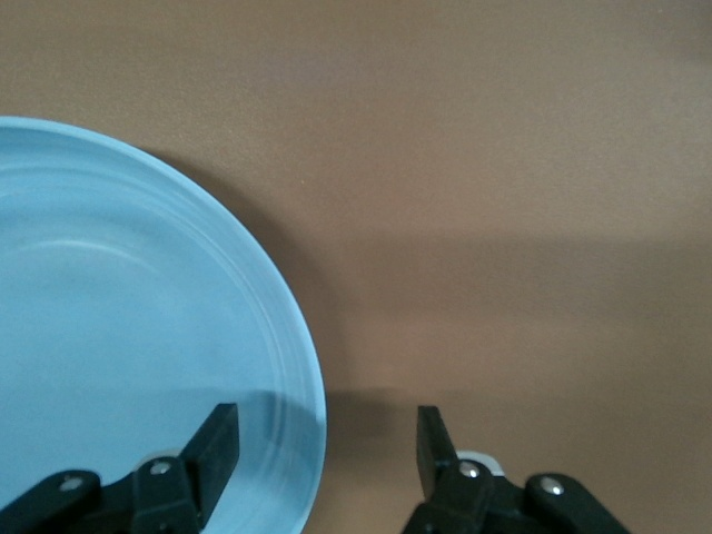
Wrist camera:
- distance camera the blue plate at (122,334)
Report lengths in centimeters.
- Approx. 16.3 centimeters
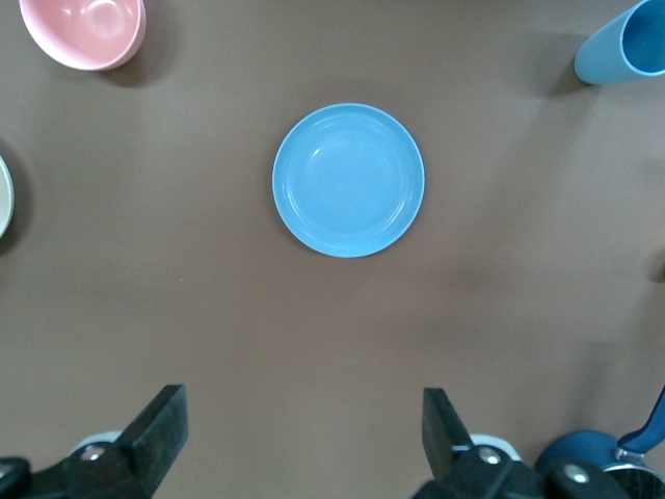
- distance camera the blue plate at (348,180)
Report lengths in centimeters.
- Approx. 54.5 centimeters
